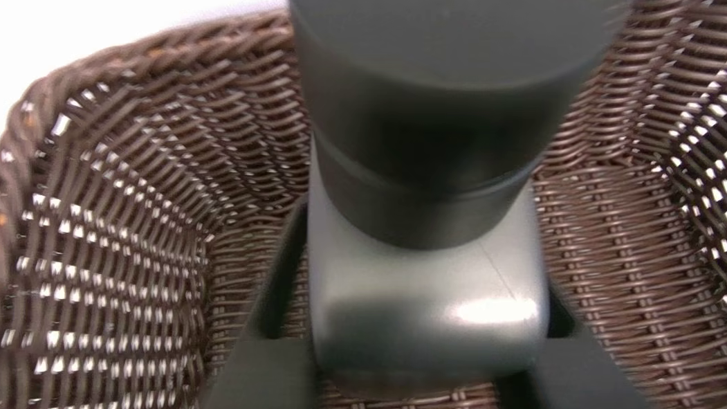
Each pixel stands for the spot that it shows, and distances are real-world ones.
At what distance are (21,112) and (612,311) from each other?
0.248m

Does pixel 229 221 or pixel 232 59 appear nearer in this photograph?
pixel 232 59

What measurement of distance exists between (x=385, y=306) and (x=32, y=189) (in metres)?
0.146

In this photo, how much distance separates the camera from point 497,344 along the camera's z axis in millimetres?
67

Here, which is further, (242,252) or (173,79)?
(242,252)

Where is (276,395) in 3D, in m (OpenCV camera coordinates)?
(-0.014, 0.031, 0.071)

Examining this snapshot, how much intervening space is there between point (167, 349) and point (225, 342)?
2.7cm

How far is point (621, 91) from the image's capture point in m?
0.192

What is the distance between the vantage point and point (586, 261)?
207mm

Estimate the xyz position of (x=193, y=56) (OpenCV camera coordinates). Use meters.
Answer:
(-0.061, -0.053, 0.160)

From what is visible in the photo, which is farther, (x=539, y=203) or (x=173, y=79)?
(x=539, y=203)

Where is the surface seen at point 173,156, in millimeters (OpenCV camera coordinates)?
(-85, -21, 198)

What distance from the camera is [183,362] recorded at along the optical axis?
0.640 feet

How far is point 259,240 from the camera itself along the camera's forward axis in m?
0.229

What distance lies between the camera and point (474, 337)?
0.067 meters

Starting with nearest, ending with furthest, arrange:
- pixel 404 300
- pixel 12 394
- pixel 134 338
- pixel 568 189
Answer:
pixel 404 300 → pixel 12 394 → pixel 134 338 → pixel 568 189

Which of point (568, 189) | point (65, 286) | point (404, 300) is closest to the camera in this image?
point (404, 300)

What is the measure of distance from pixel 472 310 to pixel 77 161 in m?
0.164

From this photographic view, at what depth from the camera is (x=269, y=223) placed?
0.763ft

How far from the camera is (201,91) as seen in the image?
17.3 cm

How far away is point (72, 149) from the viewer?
166 millimetres

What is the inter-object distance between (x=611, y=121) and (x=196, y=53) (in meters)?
0.181
